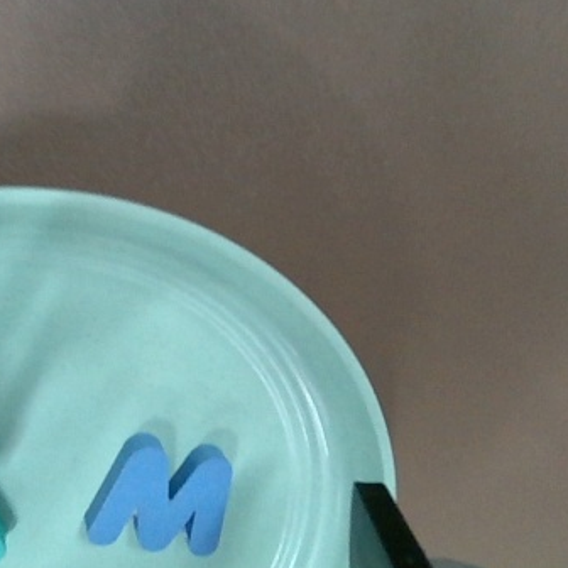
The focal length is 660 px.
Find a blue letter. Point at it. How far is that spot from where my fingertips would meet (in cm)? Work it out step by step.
Where the fingertips would meet: at (161, 515), depth ≈ 16.4 cm
Blue letter: at (188, 501), depth ≈ 18.0 cm
Forward = object depth − fingertip depth = 18.0 − 16.4 = 1.6 cm
Right of the fingertips ≈ 0.6 cm
Down from the fingertips ≈ 0.2 cm
Distance = √(forward² + right² + down²) = √(1.6² + 0.6² + 0.2²) = 1.7 cm
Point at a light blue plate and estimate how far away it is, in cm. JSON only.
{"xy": [34, 327], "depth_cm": 16.1}
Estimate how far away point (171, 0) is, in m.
0.154
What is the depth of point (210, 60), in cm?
16.0
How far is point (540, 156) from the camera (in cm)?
19.1
